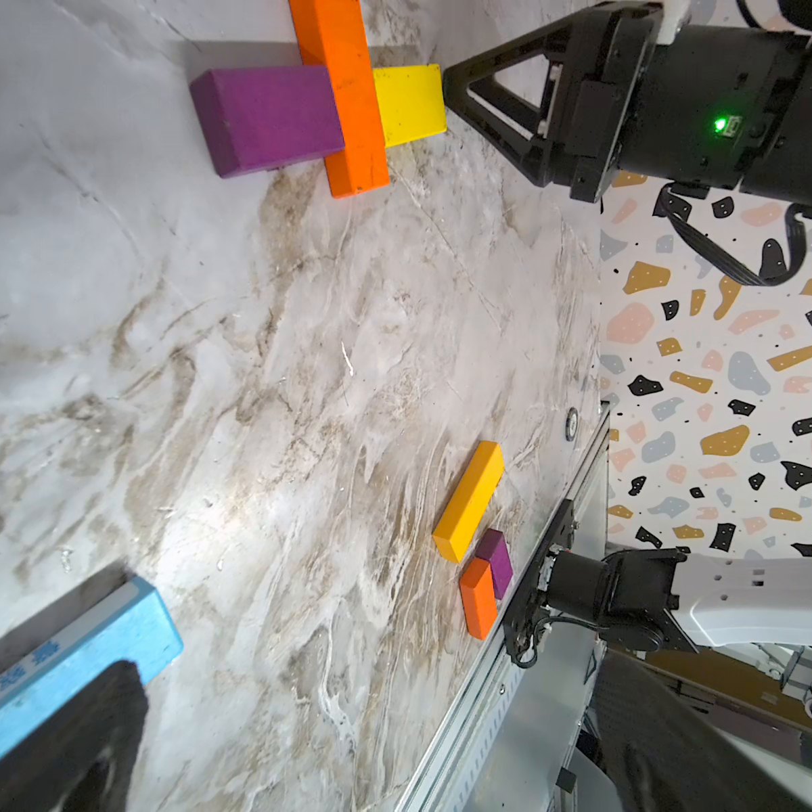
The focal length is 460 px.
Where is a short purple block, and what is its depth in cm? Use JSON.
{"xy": [266, 111], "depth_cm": 16.6}
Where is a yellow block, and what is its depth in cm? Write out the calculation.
Location: (456, 528)
Endpoints: (442, 555), (499, 446)
Size in pixels = √((499 − 442)² + (555 − 446)²) = 123 px
Real size ≈ 9.4 cm
Depth = focal length × real size ÷ size in pixels = 460 × 9.4 ÷ 123 = 35.2 cm
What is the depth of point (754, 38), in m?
0.190
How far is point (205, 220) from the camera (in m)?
0.168
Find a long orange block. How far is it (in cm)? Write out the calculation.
Location: (474, 582)
Endpoints: (473, 560), (483, 639)
Size in pixels = √((483 − 473)² + (639 − 560)²) = 80 px
Real size ≈ 6.7 cm
Depth = focal length × real size ÷ size in pixels = 460 × 6.7 ÷ 80 = 38.5 cm
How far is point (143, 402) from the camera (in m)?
0.158
